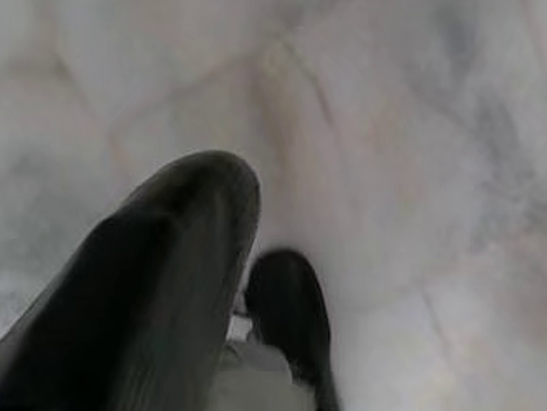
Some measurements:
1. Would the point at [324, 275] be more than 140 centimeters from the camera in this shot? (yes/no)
No
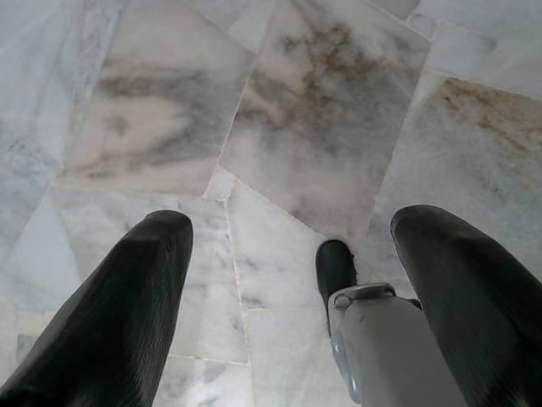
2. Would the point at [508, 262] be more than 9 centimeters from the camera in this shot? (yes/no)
No
